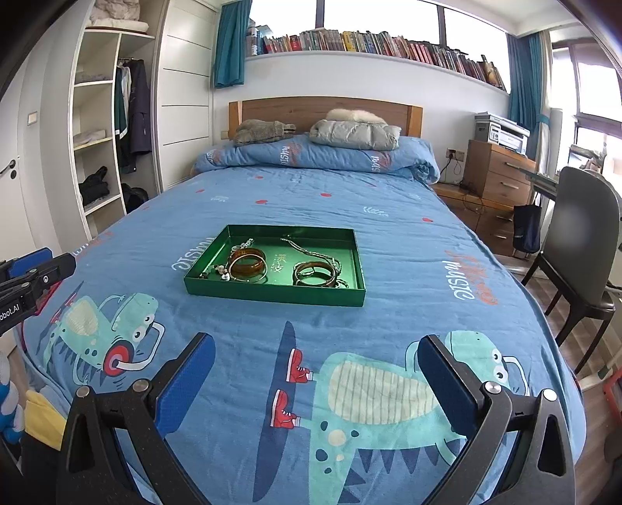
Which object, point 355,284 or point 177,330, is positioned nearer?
point 177,330

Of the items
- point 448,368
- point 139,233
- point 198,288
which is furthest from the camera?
point 139,233

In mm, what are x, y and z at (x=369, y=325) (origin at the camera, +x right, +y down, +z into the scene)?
(77, 89, 338)

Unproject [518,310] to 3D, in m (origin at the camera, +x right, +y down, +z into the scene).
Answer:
(0.411, 0.094, 0.354)

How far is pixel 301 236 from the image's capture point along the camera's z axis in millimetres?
550

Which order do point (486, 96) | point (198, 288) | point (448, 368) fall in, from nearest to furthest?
point (448, 368) < point (198, 288) < point (486, 96)

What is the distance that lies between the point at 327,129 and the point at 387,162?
16.15 inches

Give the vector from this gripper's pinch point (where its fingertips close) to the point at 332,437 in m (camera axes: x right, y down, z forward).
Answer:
(0.015, 0.145, 0.074)

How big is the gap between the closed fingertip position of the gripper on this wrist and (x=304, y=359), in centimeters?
17.9

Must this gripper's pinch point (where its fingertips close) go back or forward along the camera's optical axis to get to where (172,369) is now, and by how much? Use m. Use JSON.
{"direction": "back", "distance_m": 0.056}

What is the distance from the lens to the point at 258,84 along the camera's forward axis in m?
1.544

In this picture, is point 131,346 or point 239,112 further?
point 239,112

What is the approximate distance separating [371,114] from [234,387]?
167.2cm

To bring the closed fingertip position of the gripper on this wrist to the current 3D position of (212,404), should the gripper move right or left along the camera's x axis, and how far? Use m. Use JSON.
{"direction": "left", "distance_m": 0.122}

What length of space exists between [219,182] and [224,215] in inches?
20.64

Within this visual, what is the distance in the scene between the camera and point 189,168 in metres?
1.642

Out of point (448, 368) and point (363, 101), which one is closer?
point (448, 368)

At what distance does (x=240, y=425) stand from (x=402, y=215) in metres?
0.747

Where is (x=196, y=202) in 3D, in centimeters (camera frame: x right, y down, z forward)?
(-45.2, -23.5, 80.4)

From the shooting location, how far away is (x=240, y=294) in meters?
0.370

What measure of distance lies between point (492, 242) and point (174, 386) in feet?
6.823

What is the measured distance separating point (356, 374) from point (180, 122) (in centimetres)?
196.5

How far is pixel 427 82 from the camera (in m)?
1.342

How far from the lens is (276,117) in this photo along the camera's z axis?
5.412 feet

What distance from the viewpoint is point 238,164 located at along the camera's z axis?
1.390 m

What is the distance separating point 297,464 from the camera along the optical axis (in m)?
0.178

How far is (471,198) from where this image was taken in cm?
141.2
